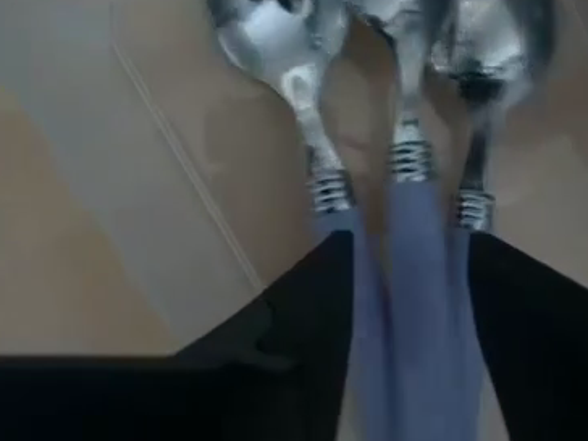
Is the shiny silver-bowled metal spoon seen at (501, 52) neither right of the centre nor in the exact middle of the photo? no
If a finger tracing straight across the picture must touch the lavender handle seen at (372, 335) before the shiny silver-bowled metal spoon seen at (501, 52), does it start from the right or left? left
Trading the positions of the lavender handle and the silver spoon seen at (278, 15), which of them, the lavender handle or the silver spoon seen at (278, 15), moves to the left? the lavender handle
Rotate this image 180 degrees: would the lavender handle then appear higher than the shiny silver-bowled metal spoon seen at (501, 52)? yes
